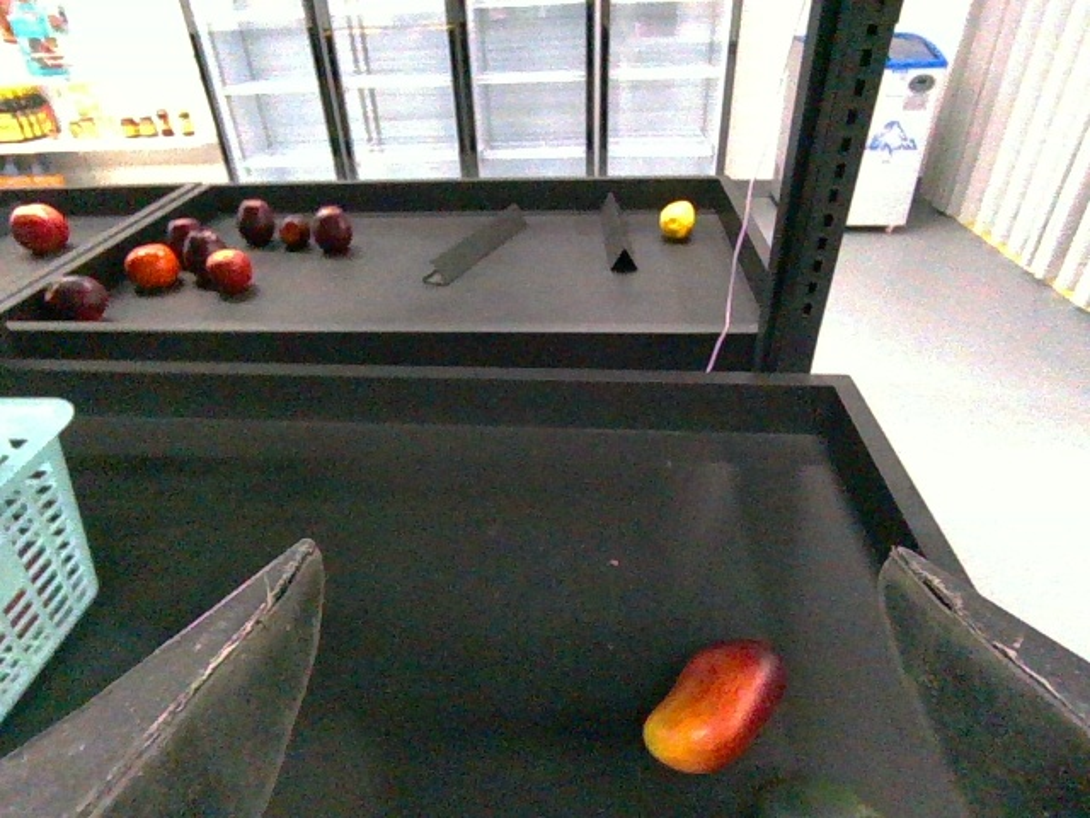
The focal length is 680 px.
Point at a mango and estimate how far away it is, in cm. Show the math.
Pixel: (716, 704)
Opposite edges: (671, 767), (764, 643)
Span in the image = sqrt((764 - 671)**2 + (767 - 643)**2) = 155 px
Real span ~ 11.4 cm
Depth = focal length * real span / span in the image = 680 * 11.4 / 155 = 50.0 cm
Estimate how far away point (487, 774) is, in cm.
47.0
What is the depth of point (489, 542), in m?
0.67
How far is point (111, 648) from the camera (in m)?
0.56
